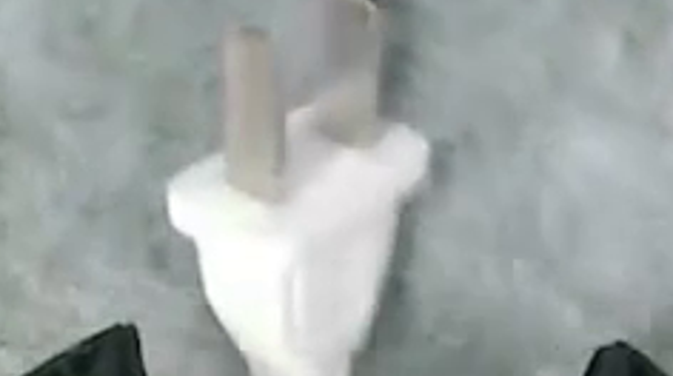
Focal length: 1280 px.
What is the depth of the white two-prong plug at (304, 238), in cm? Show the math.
Actual size ≈ 2.4 cm
Edges: (168, 200), (390, 263)
Size in pixels = √((390 - 168)² + (263 - 200)²) = 231 px
Distance from the camera = focal length · actual size / size in pixels = 1280 · 2.4 / 231 = 13.3 cm
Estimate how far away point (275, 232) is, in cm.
12.5
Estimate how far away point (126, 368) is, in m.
0.120
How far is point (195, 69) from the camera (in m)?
0.127
